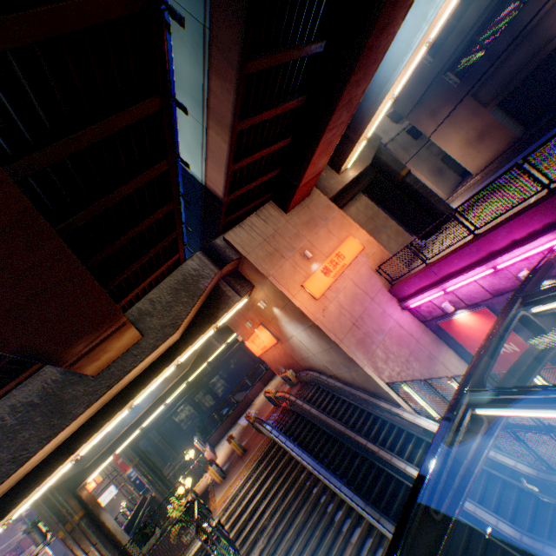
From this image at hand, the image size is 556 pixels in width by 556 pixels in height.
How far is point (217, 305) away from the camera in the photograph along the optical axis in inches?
549

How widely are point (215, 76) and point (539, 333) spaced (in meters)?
10.1

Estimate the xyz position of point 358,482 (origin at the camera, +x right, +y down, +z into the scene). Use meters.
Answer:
(3.39, 8.62, 11.71)

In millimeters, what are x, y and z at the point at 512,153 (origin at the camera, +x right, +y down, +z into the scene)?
(18699, -9957, 22203)

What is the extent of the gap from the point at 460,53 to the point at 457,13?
2.70m

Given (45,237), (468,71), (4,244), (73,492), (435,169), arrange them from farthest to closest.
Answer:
(435,169) → (468,71) → (73,492) → (45,237) → (4,244)

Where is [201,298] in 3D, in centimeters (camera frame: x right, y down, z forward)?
(-347, 92, 1255)

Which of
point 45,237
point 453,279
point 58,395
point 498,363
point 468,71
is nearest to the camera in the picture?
point 45,237

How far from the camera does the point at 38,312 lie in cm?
545

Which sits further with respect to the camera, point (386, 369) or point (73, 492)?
point (73, 492)

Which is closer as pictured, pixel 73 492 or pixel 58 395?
pixel 58 395

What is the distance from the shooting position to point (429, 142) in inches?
1299

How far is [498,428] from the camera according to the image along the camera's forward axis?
15.4 feet

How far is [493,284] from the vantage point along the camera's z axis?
10578mm

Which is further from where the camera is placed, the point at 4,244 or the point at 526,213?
the point at 526,213

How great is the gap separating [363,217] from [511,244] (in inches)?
461

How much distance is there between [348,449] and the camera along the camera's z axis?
13008 millimetres

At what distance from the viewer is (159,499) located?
3934cm

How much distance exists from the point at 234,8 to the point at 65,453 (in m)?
14.8

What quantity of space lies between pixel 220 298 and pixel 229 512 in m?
9.81

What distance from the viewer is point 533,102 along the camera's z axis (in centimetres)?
2275

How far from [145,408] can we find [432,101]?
36482mm

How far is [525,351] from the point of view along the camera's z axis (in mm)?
5793
